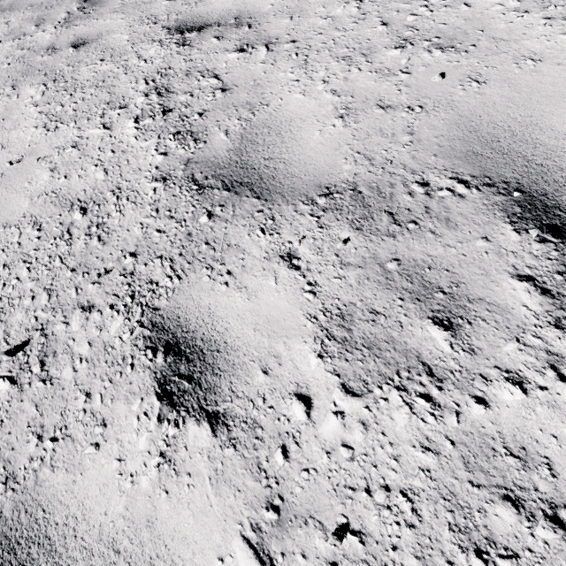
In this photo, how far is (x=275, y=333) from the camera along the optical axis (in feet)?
4.49

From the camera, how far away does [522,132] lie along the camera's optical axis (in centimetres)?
159

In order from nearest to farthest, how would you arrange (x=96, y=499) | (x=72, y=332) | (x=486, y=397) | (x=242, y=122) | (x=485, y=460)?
(x=485, y=460)
(x=486, y=397)
(x=96, y=499)
(x=72, y=332)
(x=242, y=122)

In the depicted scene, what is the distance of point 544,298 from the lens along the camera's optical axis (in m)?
1.22

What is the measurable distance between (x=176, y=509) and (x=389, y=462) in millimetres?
868

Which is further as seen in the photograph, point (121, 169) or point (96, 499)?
point (121, 169)

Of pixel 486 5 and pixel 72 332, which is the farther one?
pixel 486 5

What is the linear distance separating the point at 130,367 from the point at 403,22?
10.1 ft

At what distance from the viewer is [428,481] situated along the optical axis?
104 cm

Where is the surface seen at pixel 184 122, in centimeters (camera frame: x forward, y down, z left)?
(218, -123, 76)

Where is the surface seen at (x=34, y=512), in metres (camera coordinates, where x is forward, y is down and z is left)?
(1.22, 0.99, 1.08)

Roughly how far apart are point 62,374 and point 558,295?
2382 millimetres

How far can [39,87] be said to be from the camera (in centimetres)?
284

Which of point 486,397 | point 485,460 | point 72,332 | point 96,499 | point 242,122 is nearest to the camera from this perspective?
point 485,460

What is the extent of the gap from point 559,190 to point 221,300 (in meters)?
1.79

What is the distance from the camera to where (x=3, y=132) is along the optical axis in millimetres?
2600

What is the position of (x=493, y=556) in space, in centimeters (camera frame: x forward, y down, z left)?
(93, 90, -69)

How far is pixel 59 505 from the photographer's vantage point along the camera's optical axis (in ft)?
4.00

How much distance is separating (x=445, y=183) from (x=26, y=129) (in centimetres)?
346

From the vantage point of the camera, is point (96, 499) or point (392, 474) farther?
point (96, 499)

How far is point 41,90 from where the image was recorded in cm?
280

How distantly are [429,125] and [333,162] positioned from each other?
620 millimetres

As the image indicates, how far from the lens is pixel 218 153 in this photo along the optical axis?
1.96m
